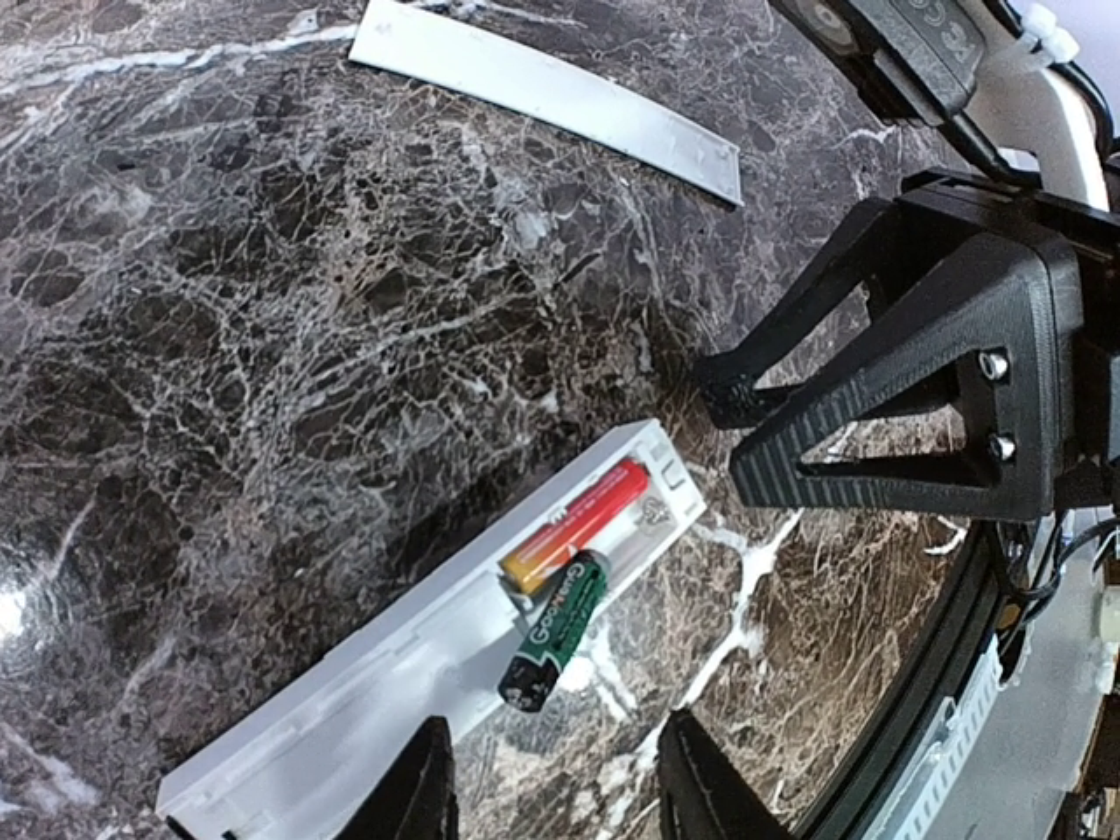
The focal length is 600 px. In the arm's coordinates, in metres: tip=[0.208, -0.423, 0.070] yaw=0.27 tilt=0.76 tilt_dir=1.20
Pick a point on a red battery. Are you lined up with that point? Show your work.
Red battery: at (546, 552)
Spot straight below the gripper: (506, 708)
Gap right in the picture: about 0.016 m
Gap up in the picture: about 0.032 m
Picture right, in the arm's axes = (cos(yaw), sin(yaw)) = (cos(0.27), sin(0.27)) = (0.964, 0.267)
Picture up, in the arm's axes = (-sin(yaw), cos(yaw)) = (-0.267, 0.964)
Move = gap right * picture right + gap up * picture up = 0.016 * (0.964, 0.267) + 0.032 * (-0.267, 0.964) = (0.007, 0.035) m
New position = tip + move = (0.208, -0.423) + (0.007, 0.035) = (0.215, -0.388) m
Distance to move = sqrt(0.007^2 + 0.035^2) = 0.036 m
Lined up (within 0.02 m)? 0.036 >= 0.02, so no
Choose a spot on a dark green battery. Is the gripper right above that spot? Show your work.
Dark green battery: at (543, 657)
Spot straight below the gripper: (506, 708)
Gap right in the picture: about 0.009 m
Gap up in the picture: about 0.010 m
Picture right, in the arm's axes = (cos(yaw), sin(yaw)) = (cos(0.27), sin(0.27)) = (0.964, 0.267)
Picture up, in the arm's axes = (-sin(yaw), cos(yaw)) = (-0.267, 0.964)
Move = gap right * picture right + gap up * picture up = 0.009 * (0.964, 0.267) + 0.010 * (-0.267, 0.964) = (0.006, 0.012) m
New position = tip + move = (0.208, -0.423) + (0.006, 0.012) = (0.214, -0.411) m
Distance to move = sqrt(0.006^2 + 0.012^2) = 0.013 m
Lined up (within 0.02 m)? 0.013 < 0.02, so yes
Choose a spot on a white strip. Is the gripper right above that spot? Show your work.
White strip: at (422, 44)
Spot straight below the gripper: (506, 708)
Gap right in the picture: about -0.016 m
Gap up in the picture: about 0.180 m
Picture right, in the arm's axes = (cos(yaw), sin(yaw)) = (cos(0.27), sin(0.27)) = (0.964, 0.267)
Picture up, in the arm's axes = (-sin(yaw), cos(yaw)) = (-0.267, 0.964)
Move = gap right * picture right + gap up * picture up = -0.016 * (0.964, 0.267) + 0.180 * (-0.267, 0.964) = (-0.063, 0.169) m
New position = tip + move = (0.208, -0.423) + (-0.063, 0.169) = (0.145, -0.254) m
Distance to move = sqrt((-0.063)^2 + 0.169^2) = 0.180 m
Lined up (within 0.02 m)? 0.180 >= 0.02, so no
